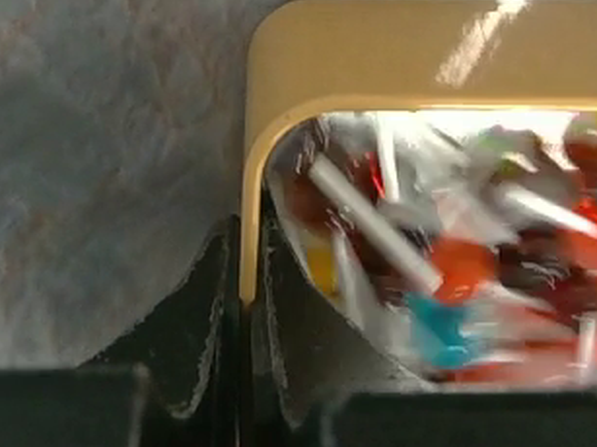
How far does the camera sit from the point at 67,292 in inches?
5.99

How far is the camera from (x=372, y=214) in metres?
0.155

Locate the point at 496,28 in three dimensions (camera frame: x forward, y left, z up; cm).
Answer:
(12.1, -3.2, 3.1)

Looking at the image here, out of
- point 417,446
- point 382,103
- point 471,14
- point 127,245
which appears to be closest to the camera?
point 417,446

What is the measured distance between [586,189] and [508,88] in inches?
2.48

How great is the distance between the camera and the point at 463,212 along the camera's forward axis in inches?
6.26

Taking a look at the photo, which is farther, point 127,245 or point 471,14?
point 127,245

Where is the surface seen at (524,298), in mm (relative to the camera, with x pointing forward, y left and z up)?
(170, -48, -16)

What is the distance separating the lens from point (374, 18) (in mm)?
123

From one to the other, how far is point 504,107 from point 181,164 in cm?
6.5

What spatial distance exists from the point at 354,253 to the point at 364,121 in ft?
0.095

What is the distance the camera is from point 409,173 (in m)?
0.153

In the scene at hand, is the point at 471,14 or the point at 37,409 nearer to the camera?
the point at 37,409

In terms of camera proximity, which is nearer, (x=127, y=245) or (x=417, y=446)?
(x=417, y=446)

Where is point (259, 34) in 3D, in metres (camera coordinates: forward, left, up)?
(0.128, 0.007, 0.033)

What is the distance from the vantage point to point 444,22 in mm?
123

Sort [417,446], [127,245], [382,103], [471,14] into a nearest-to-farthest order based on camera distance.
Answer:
[417,446]
[382,103]
[471,14]
[127,245]

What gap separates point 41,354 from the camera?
158mm

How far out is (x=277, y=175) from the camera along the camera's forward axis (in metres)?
0.150

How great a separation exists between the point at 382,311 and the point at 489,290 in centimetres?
2.3

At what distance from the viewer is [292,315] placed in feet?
0.314

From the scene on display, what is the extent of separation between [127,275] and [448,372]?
73 mm
